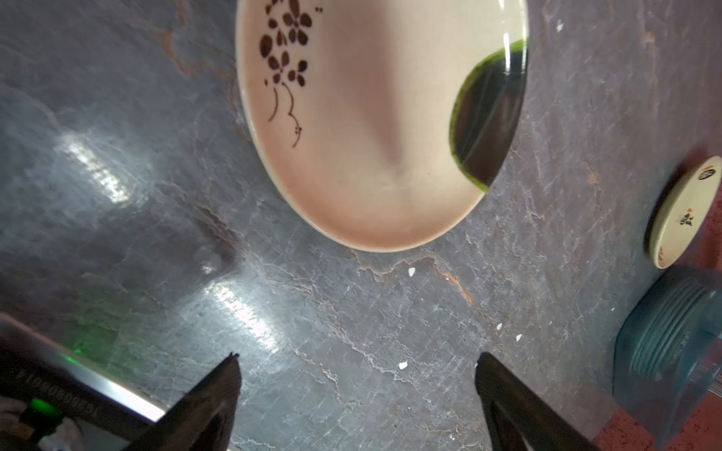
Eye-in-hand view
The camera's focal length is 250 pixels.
Along the tool's pointing axis, how far past the tip is the cream plate at <354, 71>? Don't use digits. seventy-four millimetres
Sideways and up-down adjustment to point the claw at the cream plate at <354, 71>? Don't use digits. left: zero millimetres, up: ninety-four millimetres
